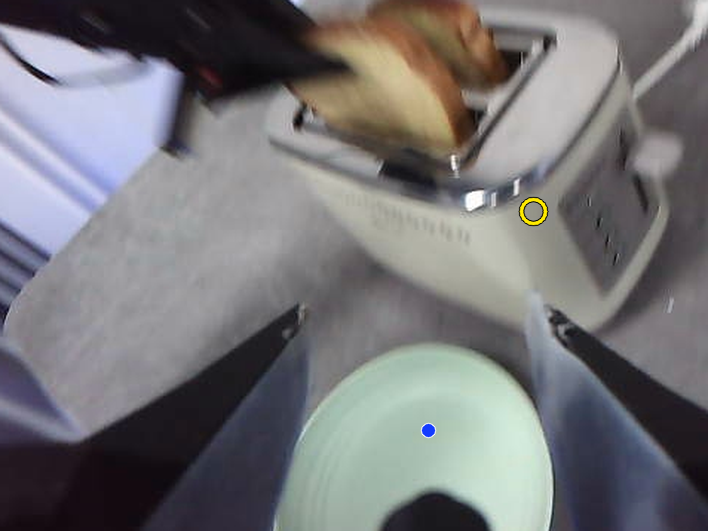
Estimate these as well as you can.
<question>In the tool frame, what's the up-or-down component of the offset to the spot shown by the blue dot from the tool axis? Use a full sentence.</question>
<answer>In the end effector frame, the vertical misalignment between the approach axis and the spot shown by the blue dot is 26.5 centimeters down.</answer>
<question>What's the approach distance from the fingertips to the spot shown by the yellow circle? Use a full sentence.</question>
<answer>To be level with the spot shown by the yellow circle, the gripper must still advance 21.8 centimeters.</answer>
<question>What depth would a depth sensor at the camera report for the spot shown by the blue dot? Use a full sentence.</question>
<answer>The spot shown by the blue dot lies at roughly 48.6 centimeters from the camera.</answer>
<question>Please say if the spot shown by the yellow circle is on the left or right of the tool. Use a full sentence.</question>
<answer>The lateral correction needed for the spot shown by the yellow circle is to the right.</answer>
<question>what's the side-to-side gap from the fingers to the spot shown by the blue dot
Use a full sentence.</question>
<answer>For the fingers to line up with the spot shown by the blue dot, the hand should shift 0.3 centimeters to the right.</answer>
